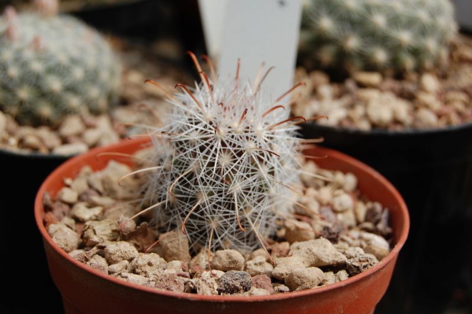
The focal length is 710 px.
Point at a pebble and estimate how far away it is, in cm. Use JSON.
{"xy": [304, 278], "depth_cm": 12.7}
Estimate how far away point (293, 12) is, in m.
0.160
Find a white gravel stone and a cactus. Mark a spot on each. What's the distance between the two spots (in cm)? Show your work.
White gravel stone: pixel (119, 251), depth ≈ 13.2 cm
Cactus: pixel (223, 164), depth ≈ 13.2 cm
Gap in the image plane ≈ 2.5 cm
Depth gap = 13.2 − 13.2 = 0.0 cm
Distance = √(gap in the image plane² + depth gap²) = √(2.5² + 0.0²) = 2.5 cm
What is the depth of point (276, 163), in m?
0.138
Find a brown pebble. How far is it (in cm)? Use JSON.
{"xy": [234, 282], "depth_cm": 12.4}
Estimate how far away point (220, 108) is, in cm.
13.7
